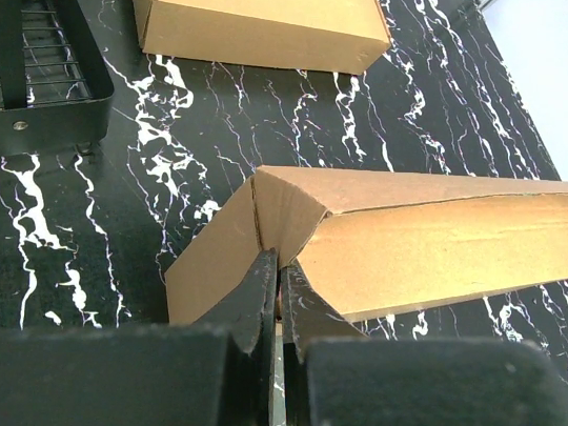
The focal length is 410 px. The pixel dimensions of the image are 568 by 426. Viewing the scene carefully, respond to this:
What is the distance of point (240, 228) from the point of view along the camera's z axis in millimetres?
167

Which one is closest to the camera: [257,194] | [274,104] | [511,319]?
[257,194]

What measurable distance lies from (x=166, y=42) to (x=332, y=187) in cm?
30.0

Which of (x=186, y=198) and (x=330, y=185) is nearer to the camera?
(x=330, y=185)

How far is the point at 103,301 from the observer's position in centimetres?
29.2

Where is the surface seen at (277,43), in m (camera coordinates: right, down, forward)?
(-0.007, -0.169, 0.409)

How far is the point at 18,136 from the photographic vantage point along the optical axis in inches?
10.32

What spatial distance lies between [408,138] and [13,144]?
41.0 centimetres

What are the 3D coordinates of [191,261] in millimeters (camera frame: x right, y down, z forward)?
(-51, 27, 228)

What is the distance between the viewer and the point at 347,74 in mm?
494

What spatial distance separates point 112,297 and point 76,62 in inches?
7.46

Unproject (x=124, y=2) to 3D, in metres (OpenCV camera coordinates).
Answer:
(-0.151, -0.200, 0.386)

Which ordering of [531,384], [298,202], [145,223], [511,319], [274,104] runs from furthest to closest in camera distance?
[511,319], [274,104], [145,223], [298,202], [531,384]

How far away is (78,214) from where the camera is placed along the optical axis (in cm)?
30.5

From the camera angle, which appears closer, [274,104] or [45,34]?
[45,34]

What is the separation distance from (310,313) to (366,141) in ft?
1.322

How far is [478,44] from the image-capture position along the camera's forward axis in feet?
2.179

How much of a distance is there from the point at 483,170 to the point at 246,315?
0.547 m

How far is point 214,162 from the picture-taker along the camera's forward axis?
371 mm

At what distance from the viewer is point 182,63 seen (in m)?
0.393

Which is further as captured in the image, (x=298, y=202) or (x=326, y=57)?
(x=326, y=57)

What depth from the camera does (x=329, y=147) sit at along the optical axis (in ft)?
1.443

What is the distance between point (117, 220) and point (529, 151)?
597mm
